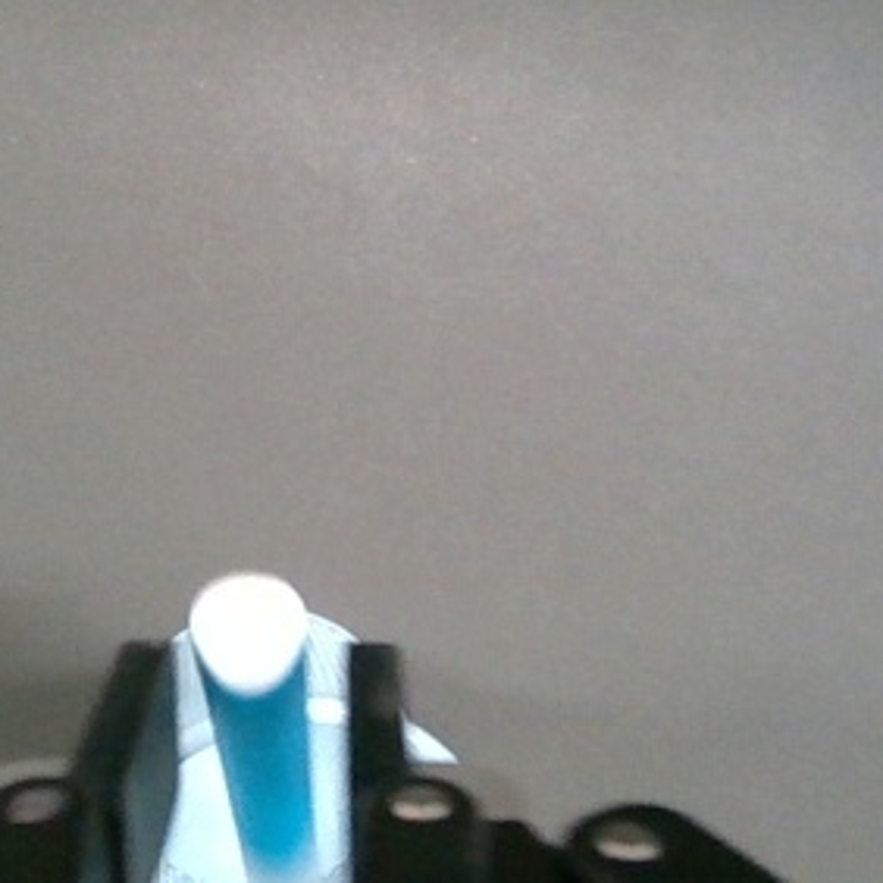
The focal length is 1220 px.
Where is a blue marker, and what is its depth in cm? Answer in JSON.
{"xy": [252, 627], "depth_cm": 13.1}
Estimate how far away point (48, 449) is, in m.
0.33
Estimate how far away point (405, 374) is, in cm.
34.5
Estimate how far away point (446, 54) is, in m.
0.35
